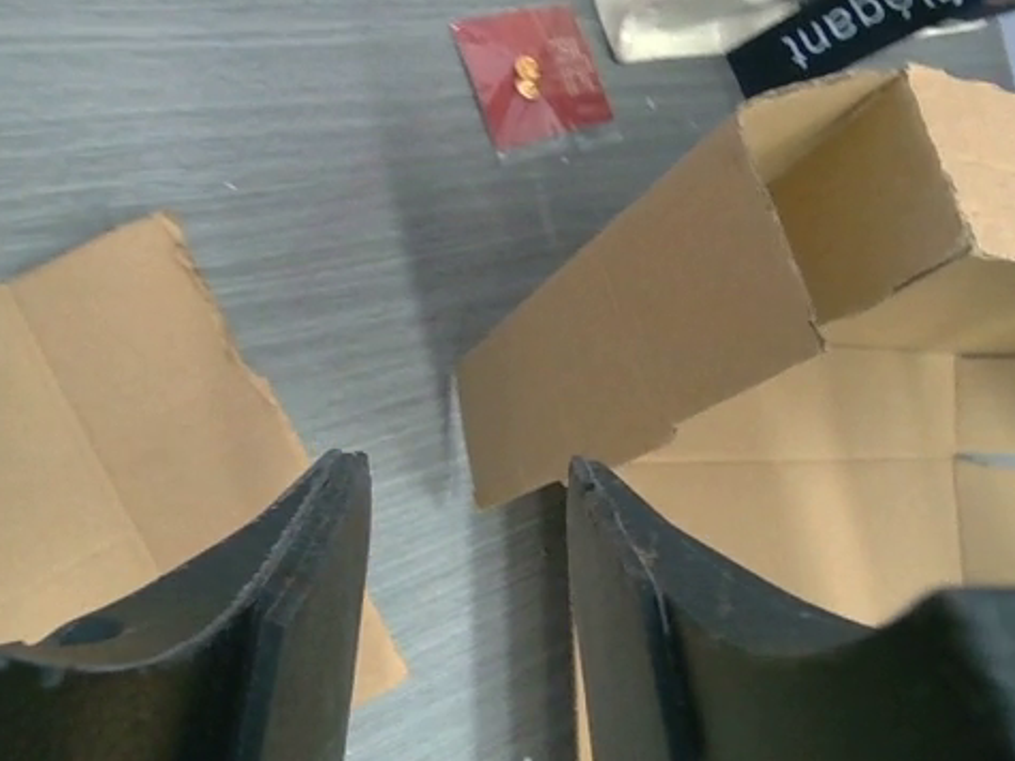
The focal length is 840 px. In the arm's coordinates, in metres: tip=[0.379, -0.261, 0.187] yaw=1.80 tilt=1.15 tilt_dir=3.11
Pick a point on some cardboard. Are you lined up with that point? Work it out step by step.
Cardboard: at (28, 443)
Going straight down, the gripper lands at: (247, 506)
Offset right in the image ≈ -0.064 m
Offset up in the image ≈ 0.019 m
Image right, in the arm's axes = (cos(yaw), sin(yaw)) = (cos(1.80), sin(1.80)) = (-0.227, 0.974)
Image up, in the arm's axes = (-sin(yaw), cos(yaw)) = (-0.974, -0.227)
Move = offset right × image right + offset up × image up = -0.064 × (-0.227, 0.974) + 0.019 × (-0.974, -0.227) = (-0.004, -0.067) m
New position = tip + move = (0.379, -0.261) + (-0.004, -0.067) = (0.375, -0.328) m
Length of the move = √((-0.004)² + (-0.067)²) = 0.067 m
Lined up (within 0.02 m)? 0.067 ≥ 0.02, so no
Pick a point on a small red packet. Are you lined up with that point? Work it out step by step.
Small red packet: at (528, 56)
Going straight down, the gripper lands at: (247, 506)
Offset right in the image ≈ 0.118 m
Offset up in the image ≈ 0.203 m
Image right, in the arm's axes = (cos(yaw), sin(yaw)) = (cos(1.80), sin(1.80)) = (-0.227, 0.974)
Image up, in the arm's axes = (-sin(yaw), cos(yaw)) = (-0.974, -0.227)
Move = offset right × image right + offset up × image up = 0.118 × (-0.227, 0.974) + 0.203 × (-0.974, -0.227) = (-0.225, 0.069) m
New position = tip + move = (0.379, -0.261) + (-0.225, 0.069) = (0.154, -0.192) m
Length of the move = √((-0.225)² + 0.069²) = 0.235 m
Lined up (within 0.02 m)? 0.235 ≥ 0.02, so no
